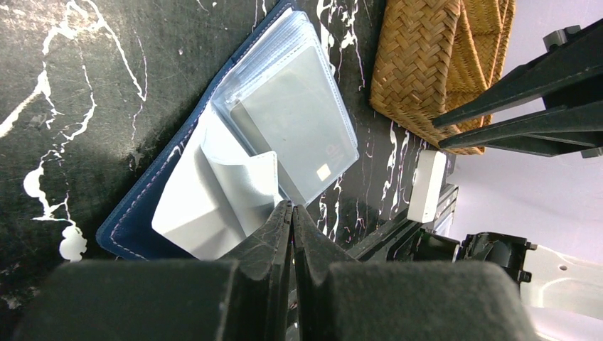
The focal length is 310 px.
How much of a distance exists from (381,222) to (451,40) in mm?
209

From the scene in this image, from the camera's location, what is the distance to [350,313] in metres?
0.03

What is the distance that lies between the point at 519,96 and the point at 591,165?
0.57m

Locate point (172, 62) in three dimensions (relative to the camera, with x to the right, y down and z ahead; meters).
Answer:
(-0.052, -0.047, 0.129)

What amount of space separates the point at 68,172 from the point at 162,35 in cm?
6.4

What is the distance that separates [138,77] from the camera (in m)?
0.12

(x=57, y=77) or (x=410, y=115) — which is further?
(x=410, y=115)

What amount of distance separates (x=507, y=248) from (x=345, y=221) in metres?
0.26

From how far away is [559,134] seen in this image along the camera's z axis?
0.529ft

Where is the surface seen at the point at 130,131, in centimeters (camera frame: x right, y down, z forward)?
(-6.5, -1.7, 12.1)

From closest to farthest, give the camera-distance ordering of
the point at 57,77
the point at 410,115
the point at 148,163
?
the point at 57,77, the point at 148,163, the point at 410,115

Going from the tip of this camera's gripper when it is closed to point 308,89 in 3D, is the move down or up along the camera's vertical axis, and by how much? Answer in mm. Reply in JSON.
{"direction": "up", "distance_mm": 61}

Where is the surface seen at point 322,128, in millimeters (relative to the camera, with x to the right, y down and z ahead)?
(15, -26, 177)

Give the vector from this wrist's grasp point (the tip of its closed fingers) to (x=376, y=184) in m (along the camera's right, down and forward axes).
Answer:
(0.089, -0.006, 0.181)

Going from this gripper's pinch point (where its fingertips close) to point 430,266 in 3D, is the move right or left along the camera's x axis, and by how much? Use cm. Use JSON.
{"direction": "right", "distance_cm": 1.7}

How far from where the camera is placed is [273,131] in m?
0.16

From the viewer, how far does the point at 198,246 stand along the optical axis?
124mm

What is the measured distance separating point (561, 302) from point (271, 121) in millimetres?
408

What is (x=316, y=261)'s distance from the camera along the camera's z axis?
79 millimetres

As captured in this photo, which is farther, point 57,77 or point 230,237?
point 230,237

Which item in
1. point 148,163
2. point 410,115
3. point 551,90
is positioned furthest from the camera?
point 410,115

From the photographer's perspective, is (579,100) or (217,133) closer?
(217,133)

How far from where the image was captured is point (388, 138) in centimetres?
33.3

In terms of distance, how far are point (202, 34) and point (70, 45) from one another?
5.3cm

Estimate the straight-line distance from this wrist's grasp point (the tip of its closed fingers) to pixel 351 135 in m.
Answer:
0.08

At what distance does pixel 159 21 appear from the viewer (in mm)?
122

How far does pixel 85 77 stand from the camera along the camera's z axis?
10.6 cm
